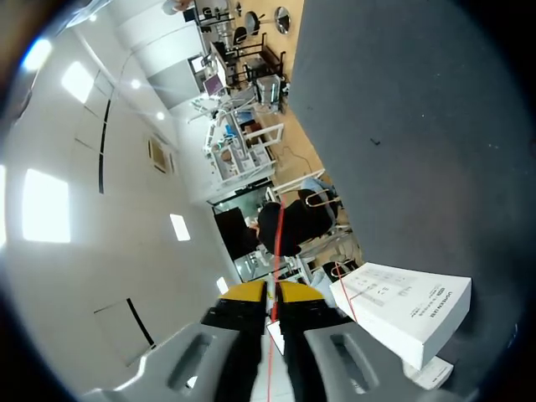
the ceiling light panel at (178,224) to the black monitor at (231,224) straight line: 199.0 cm
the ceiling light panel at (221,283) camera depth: 443.7 cm
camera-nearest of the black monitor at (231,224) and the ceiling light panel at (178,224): the black monitor
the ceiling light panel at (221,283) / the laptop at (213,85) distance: 461.4 cm
